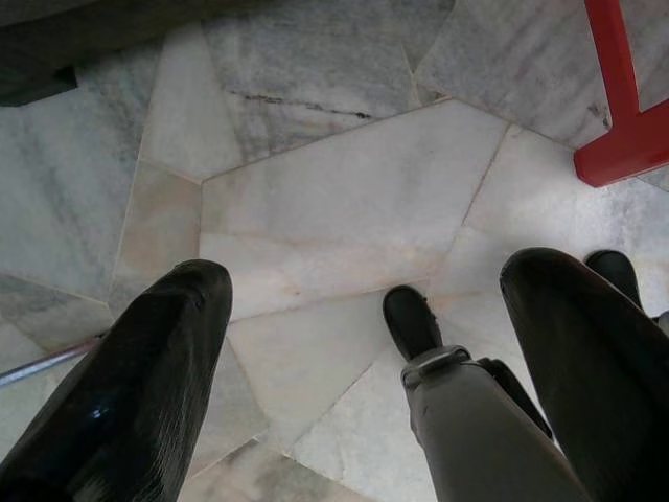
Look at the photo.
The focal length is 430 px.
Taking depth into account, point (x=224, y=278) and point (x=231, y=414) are 659 millimeters apart.
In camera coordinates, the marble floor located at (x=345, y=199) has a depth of 650 millimeters.
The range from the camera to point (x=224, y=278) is 98 millimeters.
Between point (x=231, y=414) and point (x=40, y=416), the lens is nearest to point (x=40, y=416).
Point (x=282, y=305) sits 669 millimeters from the camera.
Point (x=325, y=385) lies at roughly 668 millimeters from the camera.
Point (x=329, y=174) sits 650 millimeters from the camera.
